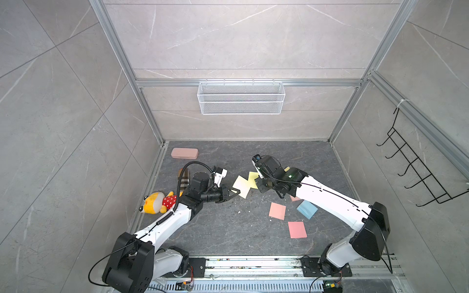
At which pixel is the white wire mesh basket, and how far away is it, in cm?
(253, 100), 90.2 cm
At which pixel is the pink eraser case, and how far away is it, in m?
(191, 153), 1.132 m
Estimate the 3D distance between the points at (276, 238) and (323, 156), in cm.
62.5
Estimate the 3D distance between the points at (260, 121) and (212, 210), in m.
0.62
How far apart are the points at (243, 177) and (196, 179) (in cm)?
24.2
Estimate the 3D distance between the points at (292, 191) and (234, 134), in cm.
76.9
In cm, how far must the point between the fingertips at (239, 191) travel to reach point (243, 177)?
6.5
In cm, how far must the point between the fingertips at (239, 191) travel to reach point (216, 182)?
11.3
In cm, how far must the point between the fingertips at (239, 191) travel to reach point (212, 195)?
13.5
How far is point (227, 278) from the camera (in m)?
0.73
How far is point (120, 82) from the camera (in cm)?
84.2
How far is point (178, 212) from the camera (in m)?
0.56
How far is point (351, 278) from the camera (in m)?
0.73
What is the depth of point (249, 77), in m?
0.93
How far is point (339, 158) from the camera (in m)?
1.21
